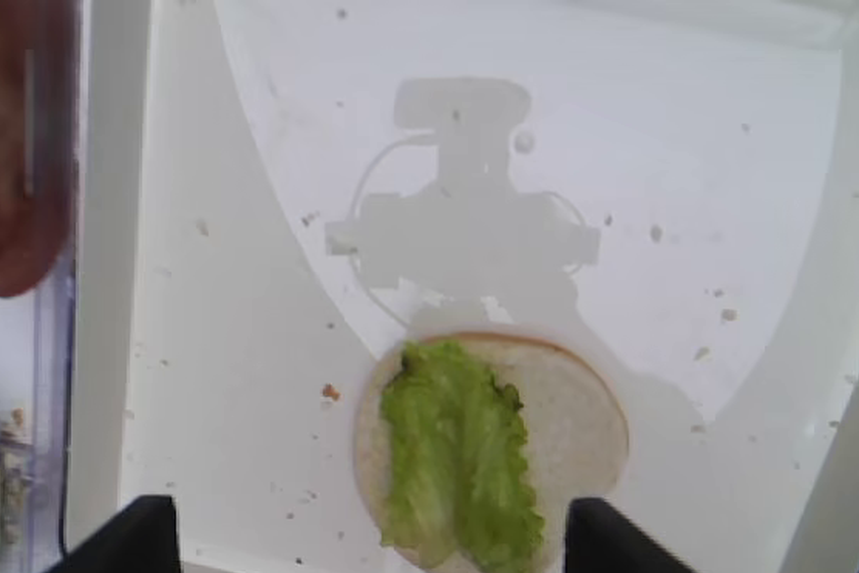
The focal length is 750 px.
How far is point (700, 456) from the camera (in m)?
0.25
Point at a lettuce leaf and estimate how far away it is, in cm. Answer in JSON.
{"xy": [459, 490], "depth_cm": 23.9}
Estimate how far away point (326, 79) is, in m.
0.23
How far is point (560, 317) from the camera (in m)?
0.24
